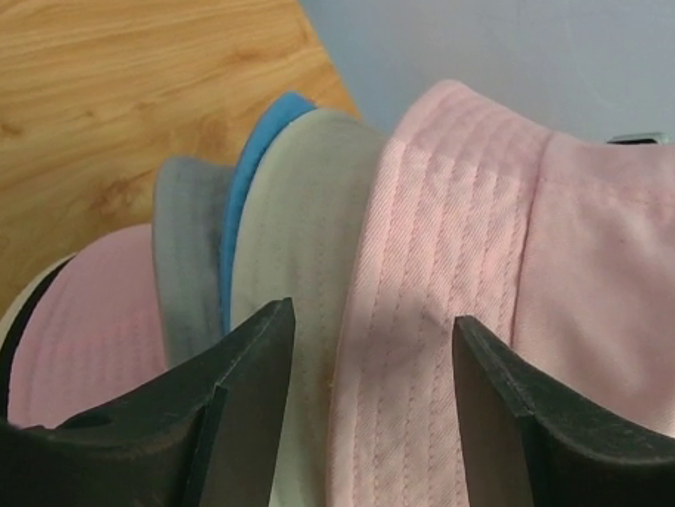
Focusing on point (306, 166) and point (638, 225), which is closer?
point (638, 225)

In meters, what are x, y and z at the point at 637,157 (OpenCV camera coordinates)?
(0.095, -0.030, 0.176)

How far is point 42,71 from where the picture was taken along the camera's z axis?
0.362 m

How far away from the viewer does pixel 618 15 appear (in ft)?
1.884

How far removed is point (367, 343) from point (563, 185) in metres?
0.076

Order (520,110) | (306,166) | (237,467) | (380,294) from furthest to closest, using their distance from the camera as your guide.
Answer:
(520,110)
(306,166)
(380,294)
(237,467)

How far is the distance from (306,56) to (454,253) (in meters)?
0.510

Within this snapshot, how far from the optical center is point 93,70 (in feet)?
1.289

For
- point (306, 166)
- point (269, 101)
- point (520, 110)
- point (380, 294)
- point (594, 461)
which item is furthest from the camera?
point (520, 110)

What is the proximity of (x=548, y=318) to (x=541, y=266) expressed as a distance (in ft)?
0.048

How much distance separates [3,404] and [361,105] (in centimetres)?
60.4

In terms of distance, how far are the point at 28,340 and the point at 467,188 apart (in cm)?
16.4

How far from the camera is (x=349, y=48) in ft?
2.330

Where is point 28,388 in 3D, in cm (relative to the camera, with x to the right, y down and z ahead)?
(-10.5, 4.6, 20.2)

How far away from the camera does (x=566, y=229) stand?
16.1 cm

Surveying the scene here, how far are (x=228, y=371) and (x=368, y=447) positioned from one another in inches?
2.64

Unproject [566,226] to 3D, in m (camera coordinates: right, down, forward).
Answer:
(0.066, -0.008, 0.162)

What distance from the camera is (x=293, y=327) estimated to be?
0.479ft

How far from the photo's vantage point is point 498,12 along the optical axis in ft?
2.040

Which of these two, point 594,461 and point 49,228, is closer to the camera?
point 594,461

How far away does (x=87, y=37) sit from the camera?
0.398 meters

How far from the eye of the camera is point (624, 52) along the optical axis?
58.7cm

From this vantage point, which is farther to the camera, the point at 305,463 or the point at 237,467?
the point at 305,463
